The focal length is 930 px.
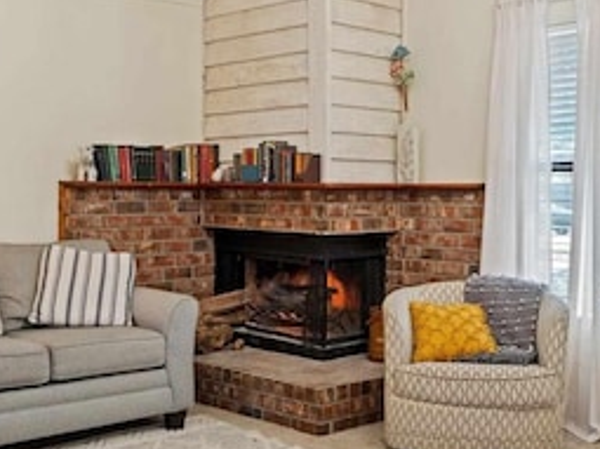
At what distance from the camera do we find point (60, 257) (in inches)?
193

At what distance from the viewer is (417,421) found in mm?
4250

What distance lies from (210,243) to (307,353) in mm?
1128

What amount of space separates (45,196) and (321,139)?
163 centimetres

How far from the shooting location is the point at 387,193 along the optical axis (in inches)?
220

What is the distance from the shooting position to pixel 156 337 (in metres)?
4.64

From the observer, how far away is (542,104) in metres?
4.88

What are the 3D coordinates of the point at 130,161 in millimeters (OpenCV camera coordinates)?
(-1018, -386, 5618)

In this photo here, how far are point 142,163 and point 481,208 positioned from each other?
6.70 feet

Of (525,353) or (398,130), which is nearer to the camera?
(525,353)

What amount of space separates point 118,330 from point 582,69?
105 inches

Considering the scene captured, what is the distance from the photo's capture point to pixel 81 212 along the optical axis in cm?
554

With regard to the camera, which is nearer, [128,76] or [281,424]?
[281,424]

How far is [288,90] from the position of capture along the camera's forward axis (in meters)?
5.57

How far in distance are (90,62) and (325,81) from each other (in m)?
1.45

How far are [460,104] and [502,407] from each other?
1.94m

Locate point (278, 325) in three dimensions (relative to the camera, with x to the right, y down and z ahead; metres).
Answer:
(-0.13, 0.61, 5.73)

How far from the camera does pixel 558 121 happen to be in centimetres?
492

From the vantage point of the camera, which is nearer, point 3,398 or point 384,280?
point 3,398

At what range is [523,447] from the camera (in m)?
4.17

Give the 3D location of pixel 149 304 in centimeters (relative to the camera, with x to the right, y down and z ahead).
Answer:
(-77, 41, 481)
